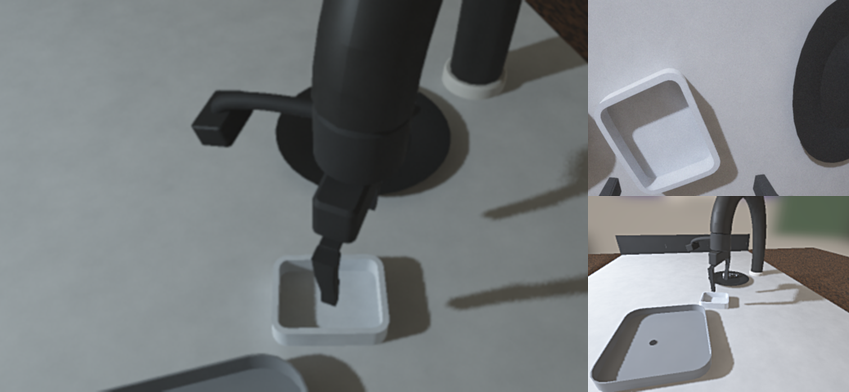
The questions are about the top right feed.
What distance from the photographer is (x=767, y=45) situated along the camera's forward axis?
0.712 feet

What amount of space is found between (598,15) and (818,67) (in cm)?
24.2

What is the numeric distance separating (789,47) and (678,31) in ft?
0.396

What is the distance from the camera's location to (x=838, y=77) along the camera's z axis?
24.6cm

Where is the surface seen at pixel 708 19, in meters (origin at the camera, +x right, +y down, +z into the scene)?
(-0.008, -0.076, 0.197)

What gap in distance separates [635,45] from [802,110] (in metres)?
0.193

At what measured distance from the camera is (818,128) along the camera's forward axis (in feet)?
0.830

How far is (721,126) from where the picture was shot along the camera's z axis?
23.2 centimetres

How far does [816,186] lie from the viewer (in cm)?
30.3

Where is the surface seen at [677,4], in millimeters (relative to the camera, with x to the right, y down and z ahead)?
(-37, -89, 186)

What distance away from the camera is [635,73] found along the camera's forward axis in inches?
7.72

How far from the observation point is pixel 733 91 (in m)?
0.224

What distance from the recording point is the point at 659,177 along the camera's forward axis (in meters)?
0.231

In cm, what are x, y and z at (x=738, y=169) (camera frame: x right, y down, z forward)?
(2.7, 8.9, 25.6)

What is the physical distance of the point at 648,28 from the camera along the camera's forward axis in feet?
0.612
